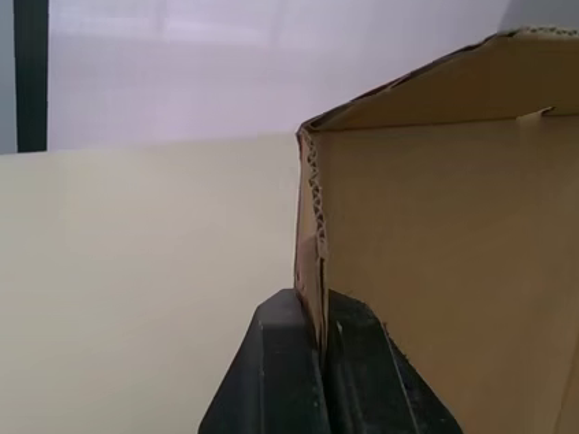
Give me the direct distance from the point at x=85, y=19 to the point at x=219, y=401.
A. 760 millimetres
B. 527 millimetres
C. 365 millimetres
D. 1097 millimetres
A
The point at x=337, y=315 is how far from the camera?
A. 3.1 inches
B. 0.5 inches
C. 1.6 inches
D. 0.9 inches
A
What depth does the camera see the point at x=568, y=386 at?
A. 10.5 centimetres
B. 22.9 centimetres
B
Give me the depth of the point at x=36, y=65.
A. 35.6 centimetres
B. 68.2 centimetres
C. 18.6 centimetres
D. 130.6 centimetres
B
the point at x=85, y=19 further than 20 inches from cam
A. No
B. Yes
B
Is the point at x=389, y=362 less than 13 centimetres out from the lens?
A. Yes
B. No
A
